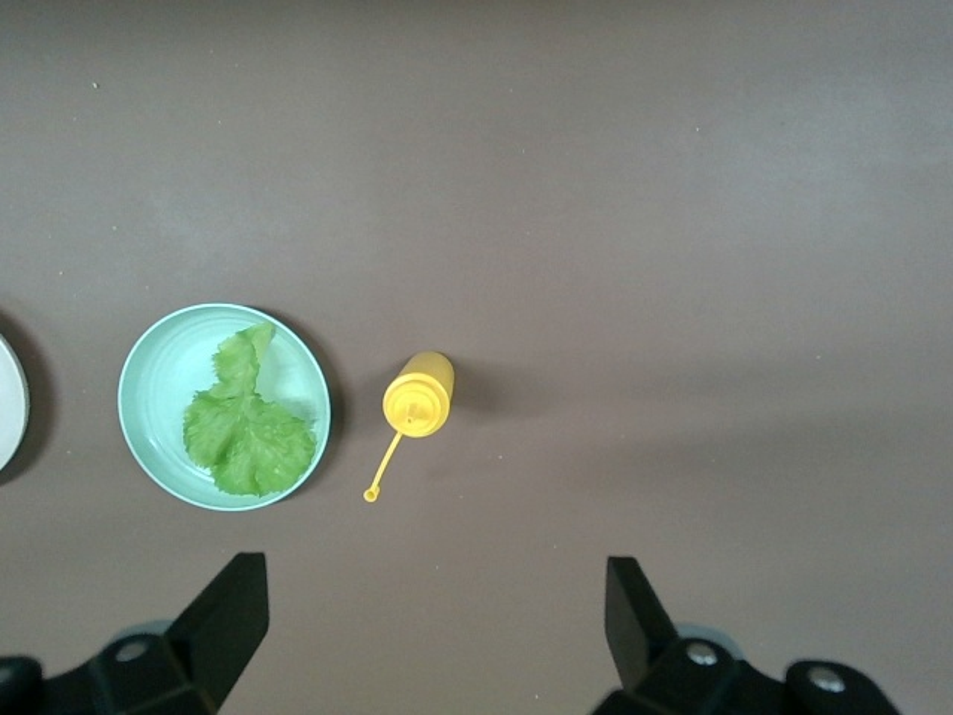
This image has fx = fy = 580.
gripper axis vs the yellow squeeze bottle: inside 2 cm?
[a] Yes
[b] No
b
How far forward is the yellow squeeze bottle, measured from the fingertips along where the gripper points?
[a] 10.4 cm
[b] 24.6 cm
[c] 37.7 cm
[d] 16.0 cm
b
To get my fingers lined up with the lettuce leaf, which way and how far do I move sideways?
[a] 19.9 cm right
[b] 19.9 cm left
b
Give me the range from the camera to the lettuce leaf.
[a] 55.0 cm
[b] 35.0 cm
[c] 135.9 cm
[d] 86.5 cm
a
